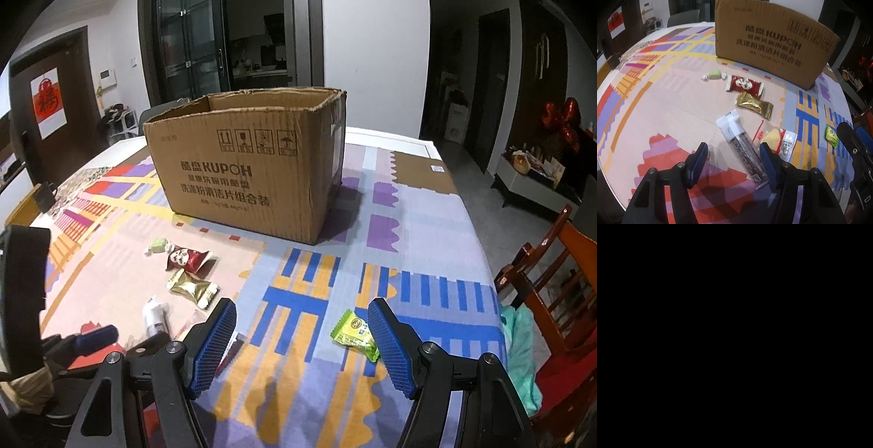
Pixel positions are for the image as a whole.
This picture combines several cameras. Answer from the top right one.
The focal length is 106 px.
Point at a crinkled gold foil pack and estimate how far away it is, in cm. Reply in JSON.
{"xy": [755, 105], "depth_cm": 15.7}
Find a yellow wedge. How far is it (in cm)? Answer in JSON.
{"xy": [775, 139], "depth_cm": 13.3}
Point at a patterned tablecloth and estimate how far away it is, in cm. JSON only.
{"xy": [666, 103], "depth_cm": 16.1}
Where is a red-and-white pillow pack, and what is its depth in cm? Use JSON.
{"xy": [744, 84], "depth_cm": 16.4}
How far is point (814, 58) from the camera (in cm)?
12.5
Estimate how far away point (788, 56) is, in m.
0.152
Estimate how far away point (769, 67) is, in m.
0.196
